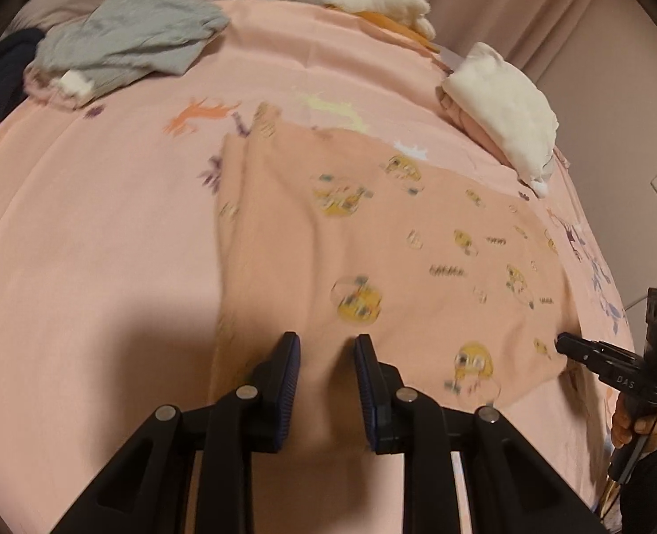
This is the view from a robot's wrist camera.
The spot at [199, 425] or the spot at [516, 422]: which one is nearer the camera? Answer: The spot at [199, 425].
Checking: how far is the spot at [336, 466] from the spot at [516, 422]? Answer: 13.5 cm.
Which of the spot at [482, 195] and the spot at [336, 466] is at the greater distance from the camera? Answer: The spot at [482, 195].
